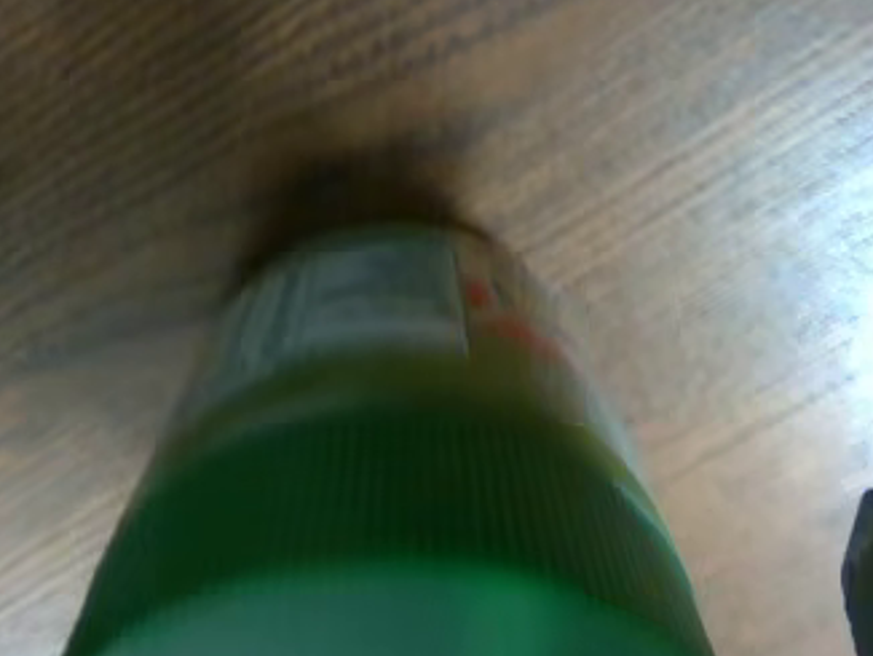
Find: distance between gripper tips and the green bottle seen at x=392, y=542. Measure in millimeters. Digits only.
30
